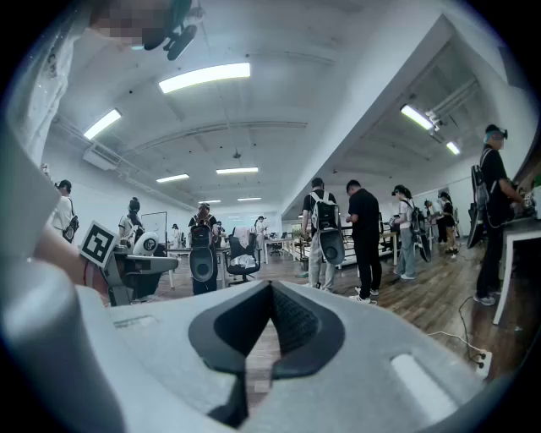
**Question:** Need depth of the spot at 320,221 from the camera.
a. 1.66 m
b. 3.38 m
c. 6.91 m
d. 14.10 m
**Answer:** a. 1.66 m

**Question:** Estimate the camera's range to the spot at 375,210.
a. 1.35 m
b. 2.39 m
**Answer:** a. 1.35 m

**Question:** how far past the spot at 159,158 is the spot at 178,200, depth-wise
a. 1.57 m
b. 1.00 m
**Answer:** a. 1.57 m

**Question:** Guess how far the spot at 280,217 is from the lens.
a. 13.33 m
b. 5.44 m
c. 20.86 m
d. 8.51 m
**Answer:** b. 5.44 m

**Question:** At what distance from the camera does the spot at 357,220 appear?
a. 2.90 m
b. 1.36 m
**Answer:** b. 1.36 m

**Question:** How far away does the spot at 362,118 sit from the point where this was shot?
a. 0.48 m
b. 0.22 m
c. 1.06 m
**Answer:** c. 1.06 m

**Question:** The spot at 320,221 and the spot at 357,220: distance?
a. 0.25 m
b. 0.48 m
**Answer:** b. 0.48 m

